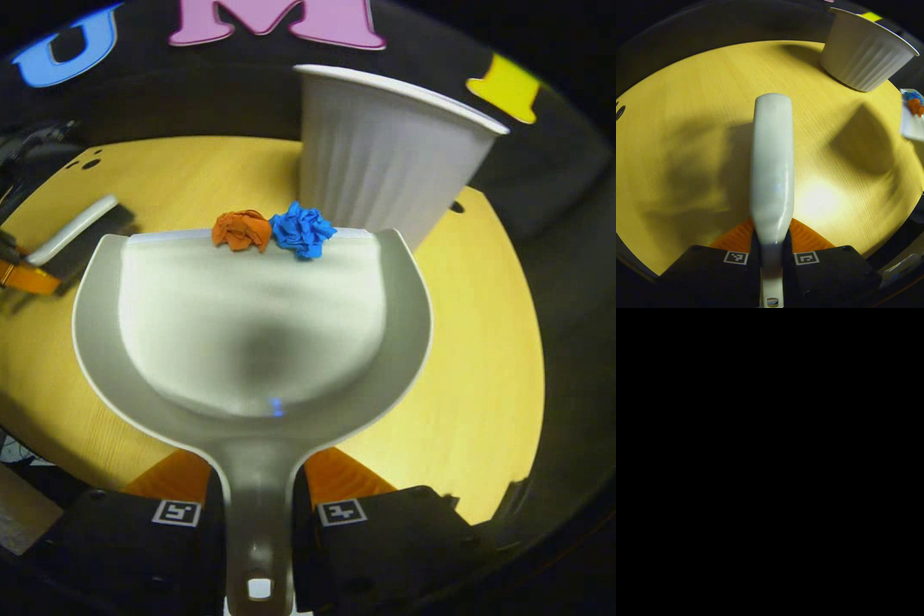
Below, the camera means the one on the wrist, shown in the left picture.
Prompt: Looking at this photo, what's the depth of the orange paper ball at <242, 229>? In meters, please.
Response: About 0.166 metres.

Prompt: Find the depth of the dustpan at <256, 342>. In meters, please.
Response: Roughly 0.163 metres.

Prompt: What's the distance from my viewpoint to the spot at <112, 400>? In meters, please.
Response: Roughly 0.101 metres.

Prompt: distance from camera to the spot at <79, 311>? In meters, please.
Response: Depth: 0.119 metres.

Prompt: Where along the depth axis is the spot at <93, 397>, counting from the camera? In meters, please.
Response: Somewhere near 0.176 metres.

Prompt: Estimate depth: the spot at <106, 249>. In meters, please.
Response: Its depth is about 0.148 metres.

